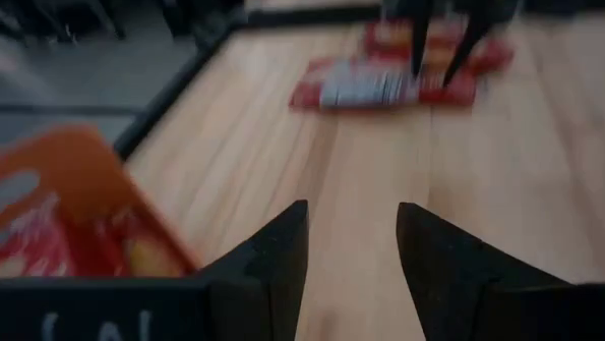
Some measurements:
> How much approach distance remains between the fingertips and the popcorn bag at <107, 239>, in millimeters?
~165 millimeters.
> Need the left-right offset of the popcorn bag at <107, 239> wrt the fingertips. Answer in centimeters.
Left: 21.7 centimeters.
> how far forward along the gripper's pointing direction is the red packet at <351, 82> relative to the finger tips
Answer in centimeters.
~36.3 centimeters.
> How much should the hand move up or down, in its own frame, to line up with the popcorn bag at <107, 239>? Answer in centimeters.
Down: 11.8 centimeters.
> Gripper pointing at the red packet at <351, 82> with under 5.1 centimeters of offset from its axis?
Yes.
